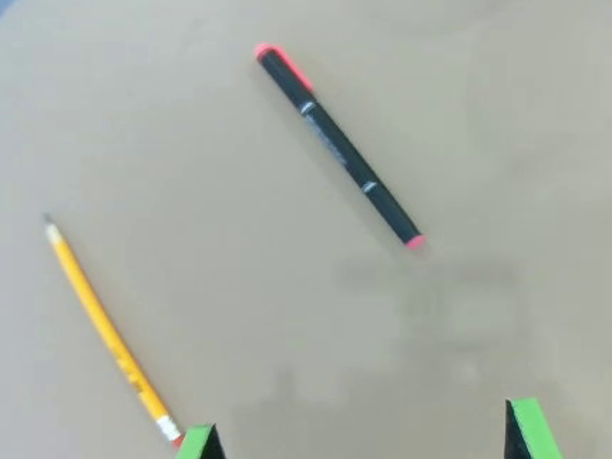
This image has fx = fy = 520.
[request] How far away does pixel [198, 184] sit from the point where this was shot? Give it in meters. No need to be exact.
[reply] 0.28
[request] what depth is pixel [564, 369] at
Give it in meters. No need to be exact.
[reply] 0.22
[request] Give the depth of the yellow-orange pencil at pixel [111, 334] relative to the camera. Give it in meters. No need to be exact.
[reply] 0.27
